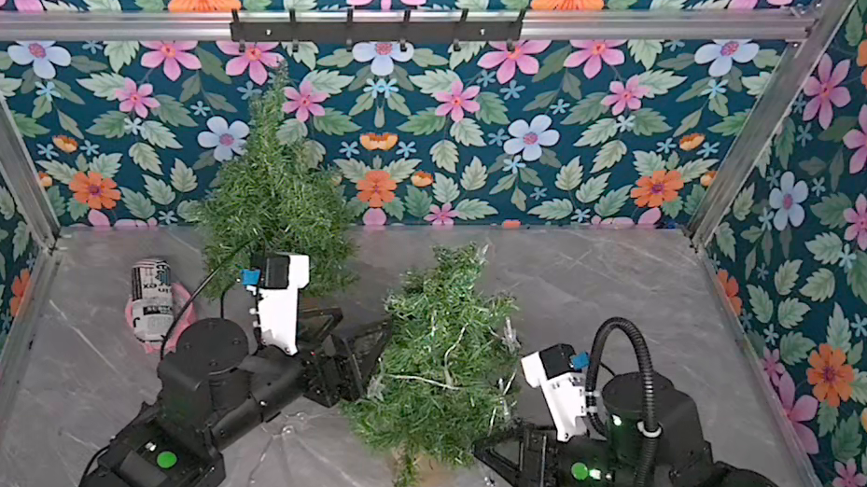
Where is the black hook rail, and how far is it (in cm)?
(406, 30), 93.3 cm
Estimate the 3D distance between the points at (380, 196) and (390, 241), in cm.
8.3
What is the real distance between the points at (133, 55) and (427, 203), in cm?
54.5
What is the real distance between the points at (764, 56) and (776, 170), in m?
0.179
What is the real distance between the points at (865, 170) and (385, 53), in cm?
65.6
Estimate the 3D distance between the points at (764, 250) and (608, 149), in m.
0.295
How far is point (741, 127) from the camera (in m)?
1.097
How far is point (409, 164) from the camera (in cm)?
116.0
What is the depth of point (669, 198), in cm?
122.4
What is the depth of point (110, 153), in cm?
114.2
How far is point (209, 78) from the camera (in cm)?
103.5
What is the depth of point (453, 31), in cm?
93.5
